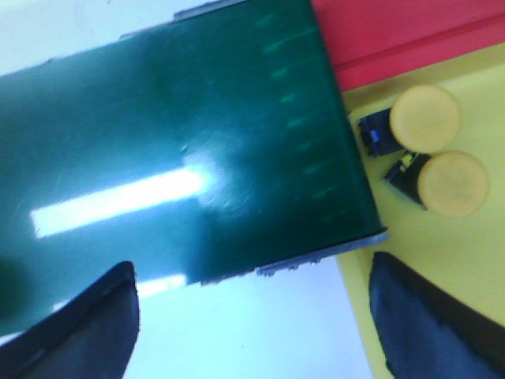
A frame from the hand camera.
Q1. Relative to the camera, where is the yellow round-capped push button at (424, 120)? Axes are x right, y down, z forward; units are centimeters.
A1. [9.5, -3.2, 21.2]

